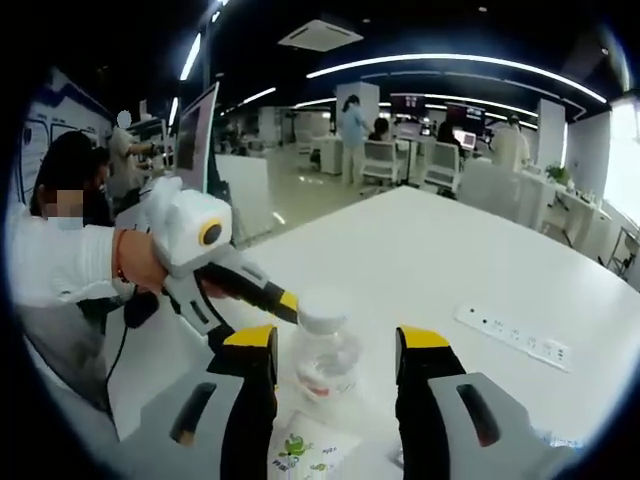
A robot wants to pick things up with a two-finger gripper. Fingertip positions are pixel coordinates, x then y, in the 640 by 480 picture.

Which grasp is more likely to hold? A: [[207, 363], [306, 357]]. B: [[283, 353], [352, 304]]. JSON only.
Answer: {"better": "B", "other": "finger_hits_object"}

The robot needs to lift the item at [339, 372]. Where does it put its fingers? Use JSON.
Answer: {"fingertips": [[282, 341], [363, 334]]}

